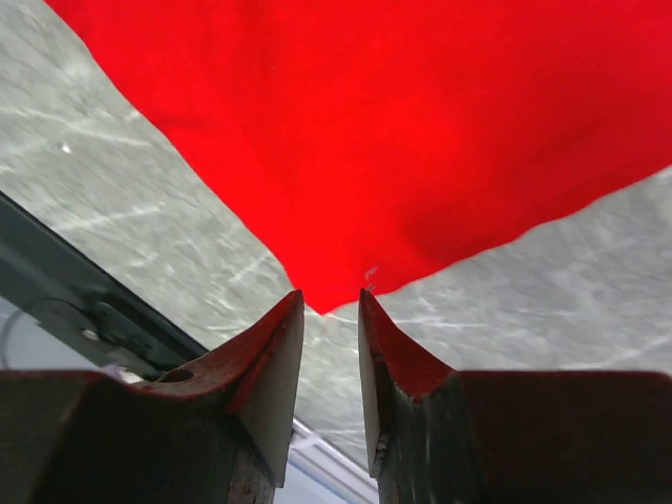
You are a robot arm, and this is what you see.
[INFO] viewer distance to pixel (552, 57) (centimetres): 13.8
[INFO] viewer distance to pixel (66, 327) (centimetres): 33.1
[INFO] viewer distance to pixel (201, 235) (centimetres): 23.5
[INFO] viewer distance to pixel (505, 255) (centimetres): 19.5
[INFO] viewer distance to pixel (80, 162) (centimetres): 22.1
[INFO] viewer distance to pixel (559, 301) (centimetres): 20.5
